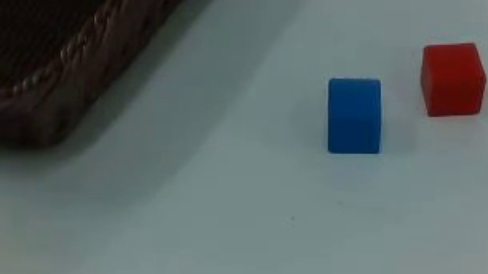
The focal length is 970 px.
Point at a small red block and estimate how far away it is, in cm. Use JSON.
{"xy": [452, 66], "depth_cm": 53.8}
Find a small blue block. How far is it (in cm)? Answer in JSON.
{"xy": [356, 98], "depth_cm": 52.5}
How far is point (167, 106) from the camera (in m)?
0.572
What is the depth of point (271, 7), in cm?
62.7
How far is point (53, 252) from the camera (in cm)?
50.4
